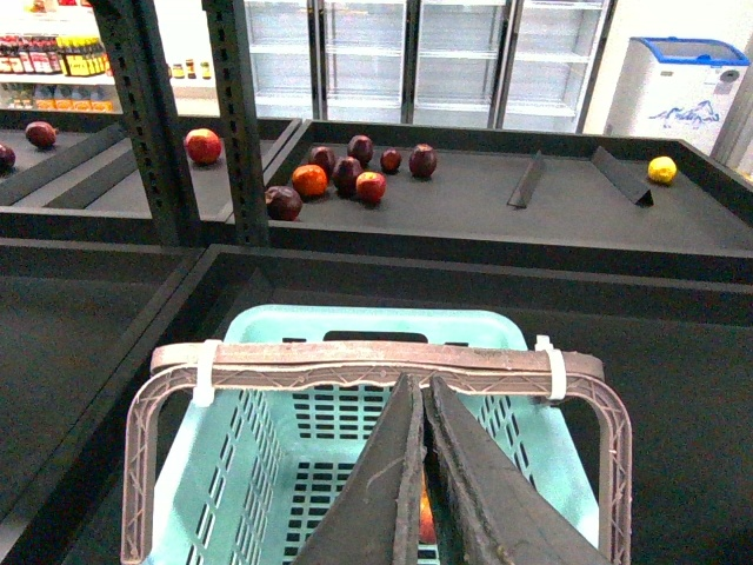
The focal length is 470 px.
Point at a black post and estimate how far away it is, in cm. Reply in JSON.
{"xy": [231, 53], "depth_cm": 65.9}
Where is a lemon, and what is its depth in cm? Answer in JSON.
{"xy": [662, 170], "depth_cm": 130.5}
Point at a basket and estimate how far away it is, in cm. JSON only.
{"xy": [260, 462], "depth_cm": 47.3}
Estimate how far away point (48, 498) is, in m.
0.444
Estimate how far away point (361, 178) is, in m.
1.157
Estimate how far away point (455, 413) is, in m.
0.084
